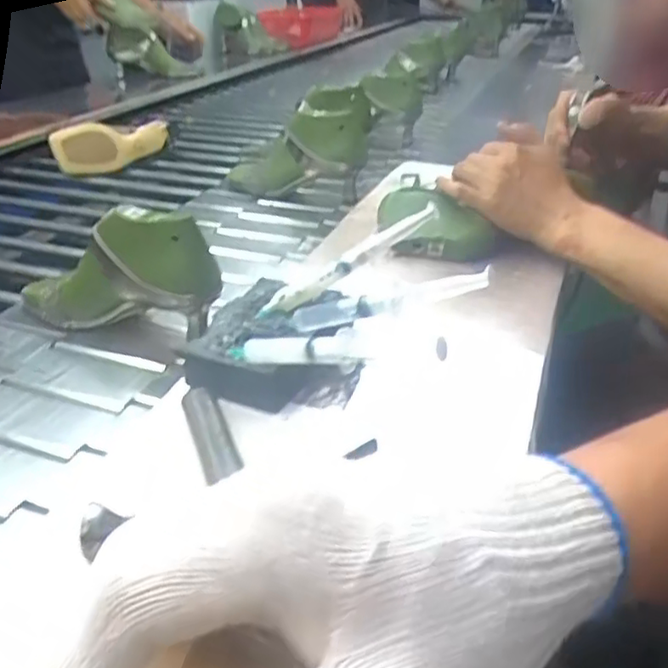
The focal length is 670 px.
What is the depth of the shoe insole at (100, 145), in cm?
116.0
